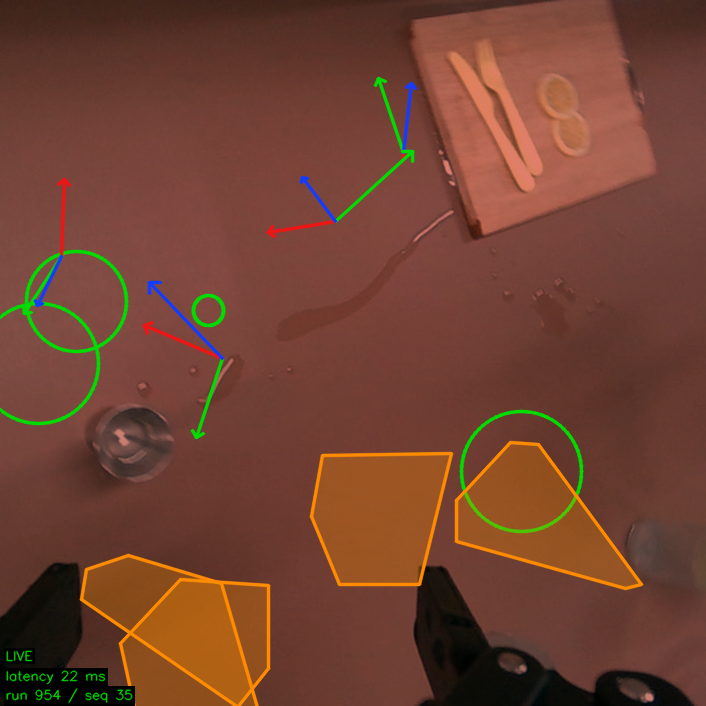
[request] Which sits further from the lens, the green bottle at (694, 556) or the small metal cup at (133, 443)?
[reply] The green bottle is the farther one.
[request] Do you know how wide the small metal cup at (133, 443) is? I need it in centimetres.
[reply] I'd say 6.0 cm.
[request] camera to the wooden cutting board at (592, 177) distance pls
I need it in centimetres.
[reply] 68.9 cm.
